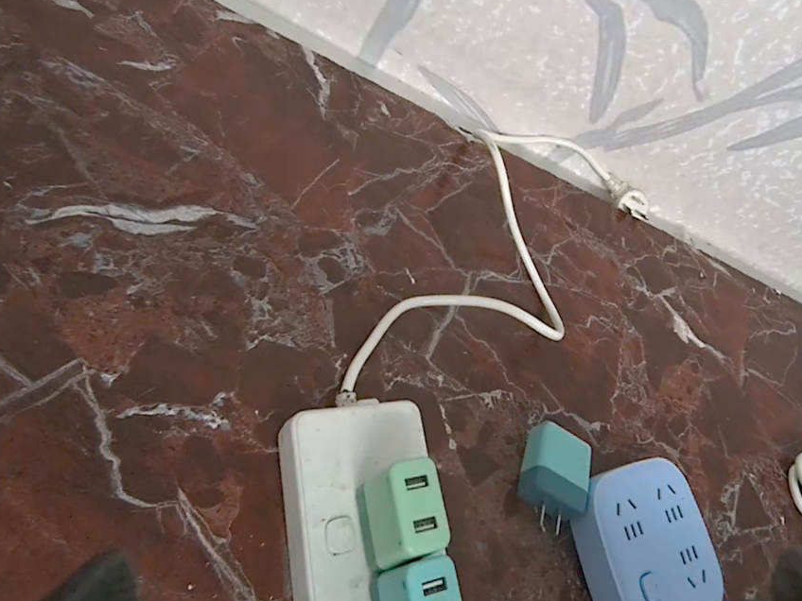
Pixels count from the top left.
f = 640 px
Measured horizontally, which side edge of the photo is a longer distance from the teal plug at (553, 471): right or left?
left
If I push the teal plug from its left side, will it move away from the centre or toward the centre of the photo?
away from the centre
